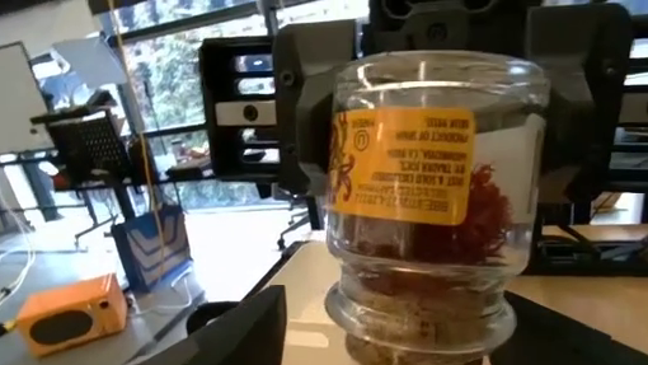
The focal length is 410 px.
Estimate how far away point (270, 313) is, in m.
0.087
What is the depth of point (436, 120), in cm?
6.8
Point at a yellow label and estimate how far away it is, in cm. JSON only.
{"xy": [402, 148], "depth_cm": 7.0}
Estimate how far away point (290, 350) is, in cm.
42.6
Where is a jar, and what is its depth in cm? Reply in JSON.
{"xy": [438, 121], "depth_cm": 6.8}
